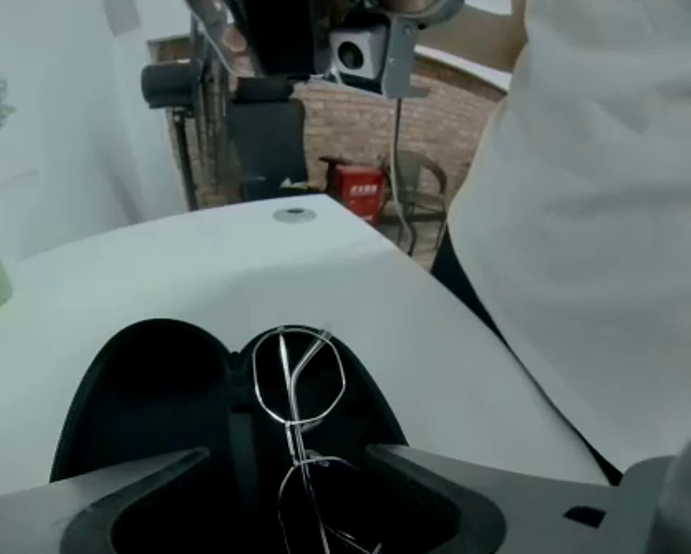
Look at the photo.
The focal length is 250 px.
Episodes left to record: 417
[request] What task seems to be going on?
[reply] Putting glasses into or taking them from a case
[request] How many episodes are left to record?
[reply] There are 417 episodes left to record.
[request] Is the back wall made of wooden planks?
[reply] No, the back wall is brick.
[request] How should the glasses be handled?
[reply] Grip the thin wire frame gently and avoid touching or squeezing the lenses.
[request] So how far away from us is the white counter near (410, 327) in this picture? Answer in inches.
[reply] about 8.8 inches
